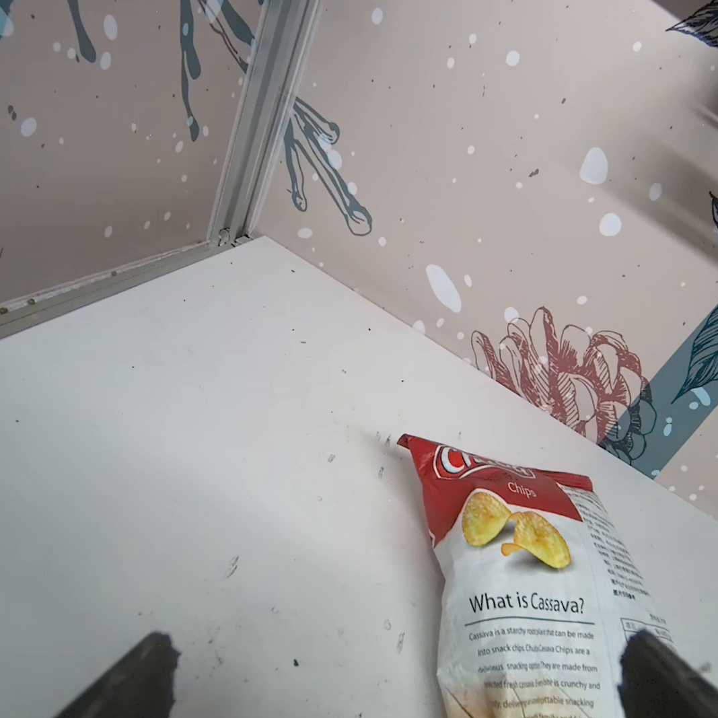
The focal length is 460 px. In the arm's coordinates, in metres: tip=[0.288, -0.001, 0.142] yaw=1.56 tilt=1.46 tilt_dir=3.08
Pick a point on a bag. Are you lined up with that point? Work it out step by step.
Bag: at (527, 630)
Going straight down, the gripper lands: below the picture
Gap right in the picture: about 0.115 m
Gap up in the picture: about 0.075 m
Picture right, in the arm's axes = (cos(yaw), sin(yaw)) = (cos(1.56), sin(1.56)) = (0.011, 1.000)
Picture up, in the arm's axes = (-sin(yaw), cos(yaw)) = (-1.000, 0.011)
Move = gap right * picture right + gap up * picture up = 0.115 * (0.011, 1.000) + 0.075 * (-1.000, 0.011) = (-0.074, 0.116) m
Target = tip + move = (0.288, -0.001) + (-0.074, 0.116) = (0.214, 0.115) m
Distance to move = sqrt((-0.074)^2 + 0.116^2) = 0.138 m
Lined up (within 0.02 m)? 0.138 >= 0.02, so no
